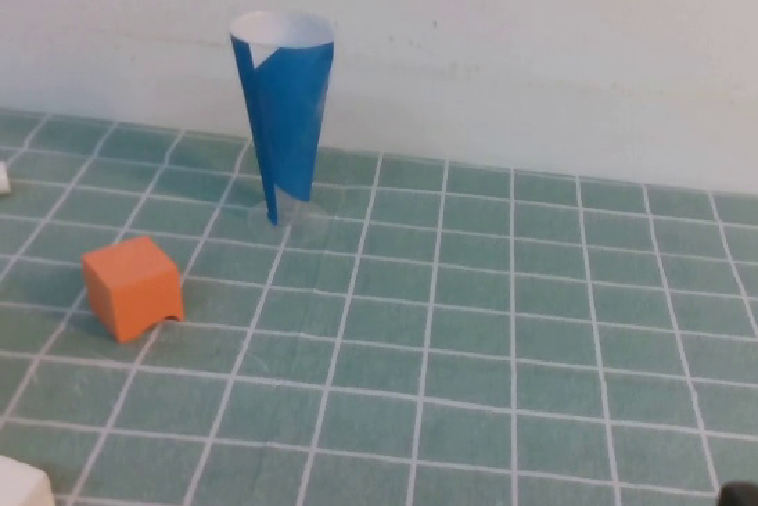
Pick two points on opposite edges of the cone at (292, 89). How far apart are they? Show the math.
Actual span: about 10.7 cm
Edge pixels: (276, 12), (312, 183)
Span in the image = sqrt((312 - 276)^2 + (183 - 12)^2) = 175 px
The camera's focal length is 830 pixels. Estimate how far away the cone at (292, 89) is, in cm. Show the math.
Distance from the camera = focal length * actual span / span in the image = 830 * 10.7 / 175 = 50.7 cm
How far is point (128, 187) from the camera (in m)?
0.564
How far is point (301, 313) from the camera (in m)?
0.491
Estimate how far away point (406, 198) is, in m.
0.592
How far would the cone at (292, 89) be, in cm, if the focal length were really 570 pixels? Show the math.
Distance from the camera = focal length * actual span / span in the image = 570 * 10.7 / 175 = 34.9 cm
